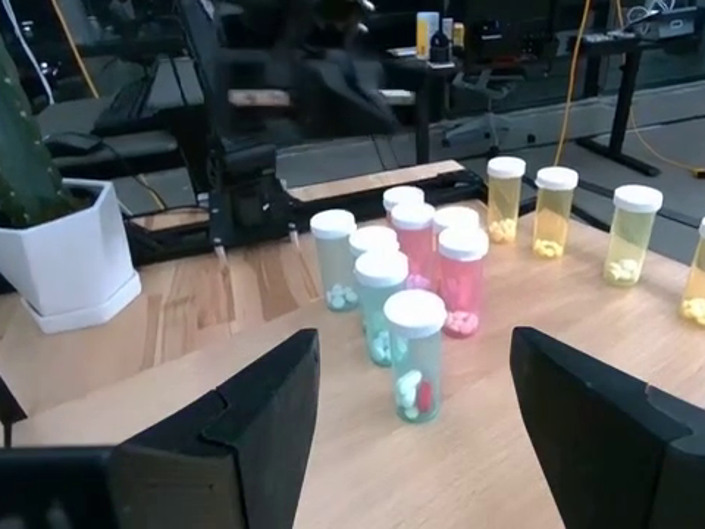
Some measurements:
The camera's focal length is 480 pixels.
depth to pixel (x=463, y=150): 132.4 in
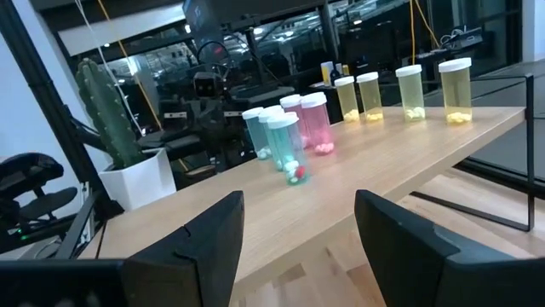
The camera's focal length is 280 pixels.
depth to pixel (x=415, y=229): 2.8 in
